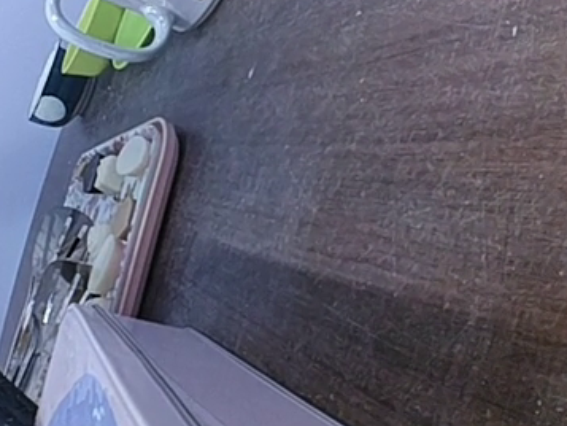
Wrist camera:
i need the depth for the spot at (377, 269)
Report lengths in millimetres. 164 mm
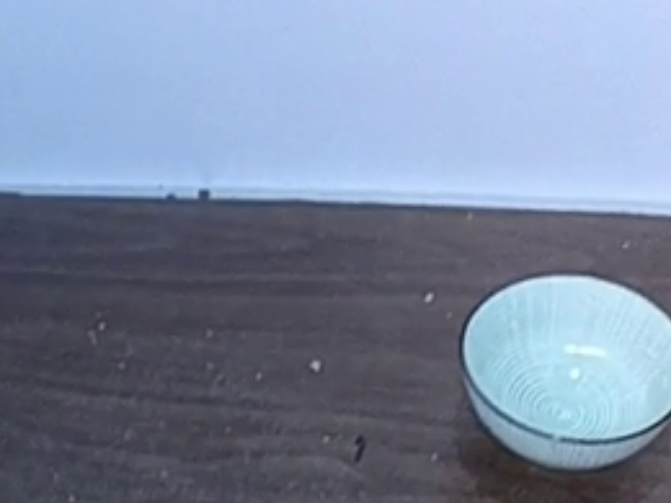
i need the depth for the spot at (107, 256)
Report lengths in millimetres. 582 mm
